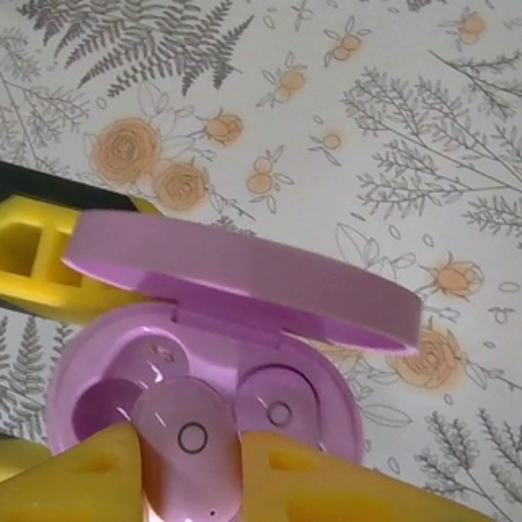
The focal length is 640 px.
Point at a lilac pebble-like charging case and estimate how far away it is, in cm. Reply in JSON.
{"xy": [203, 364], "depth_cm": 11.9}
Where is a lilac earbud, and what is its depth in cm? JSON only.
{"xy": [181, 418], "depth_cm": 8.6}
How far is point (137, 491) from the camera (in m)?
0.073
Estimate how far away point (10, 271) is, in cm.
12.7
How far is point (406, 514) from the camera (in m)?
0.067
